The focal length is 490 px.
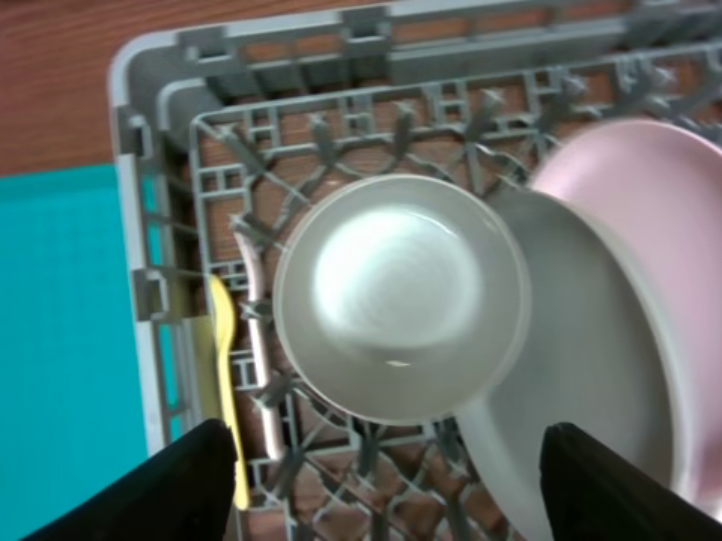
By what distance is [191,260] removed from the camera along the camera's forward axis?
1.171ft

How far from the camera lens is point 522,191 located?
9.19 inches

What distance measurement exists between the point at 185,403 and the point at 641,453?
0.794ft

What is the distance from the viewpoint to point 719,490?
196 millimetres

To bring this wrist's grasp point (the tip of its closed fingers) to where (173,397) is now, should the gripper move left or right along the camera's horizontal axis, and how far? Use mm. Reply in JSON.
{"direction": "left", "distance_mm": 115}

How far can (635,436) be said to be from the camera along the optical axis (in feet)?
0.641

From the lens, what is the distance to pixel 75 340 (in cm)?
37.4

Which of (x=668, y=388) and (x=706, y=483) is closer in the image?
(x=668, y=388)

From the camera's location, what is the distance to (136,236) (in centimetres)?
27.7

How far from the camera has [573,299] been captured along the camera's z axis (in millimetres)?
229

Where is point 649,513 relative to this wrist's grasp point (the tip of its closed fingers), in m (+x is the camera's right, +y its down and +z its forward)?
(0.030, -0.004, -0.037)

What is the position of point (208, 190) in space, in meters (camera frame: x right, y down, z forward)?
(-0.113, -0.060, 0.369)

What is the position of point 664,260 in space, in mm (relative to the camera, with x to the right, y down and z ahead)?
(151, -5, 234)

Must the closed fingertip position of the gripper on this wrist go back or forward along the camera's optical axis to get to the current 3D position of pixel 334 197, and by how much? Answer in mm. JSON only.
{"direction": "forward", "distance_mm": 138}

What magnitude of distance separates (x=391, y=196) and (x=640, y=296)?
0.389ft

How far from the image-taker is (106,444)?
367 mm

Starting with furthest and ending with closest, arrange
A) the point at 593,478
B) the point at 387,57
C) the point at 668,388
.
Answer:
the point at 387,57, the point at 668,388, the point at 593,478

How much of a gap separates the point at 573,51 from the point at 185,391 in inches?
13.61

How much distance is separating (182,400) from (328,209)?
0.151m

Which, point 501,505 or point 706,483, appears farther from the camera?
point 501,505

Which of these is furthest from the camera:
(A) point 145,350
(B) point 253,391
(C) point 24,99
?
(C) point 24,99

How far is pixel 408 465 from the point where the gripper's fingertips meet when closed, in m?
0.277

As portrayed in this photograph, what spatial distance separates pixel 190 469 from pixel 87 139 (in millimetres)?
389

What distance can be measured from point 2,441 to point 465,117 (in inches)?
16.42

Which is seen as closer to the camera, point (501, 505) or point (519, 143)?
point (501, 505)

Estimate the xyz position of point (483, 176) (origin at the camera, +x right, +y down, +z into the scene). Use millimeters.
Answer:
(92, -70, 359)

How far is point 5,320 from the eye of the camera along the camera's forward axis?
1.239ft
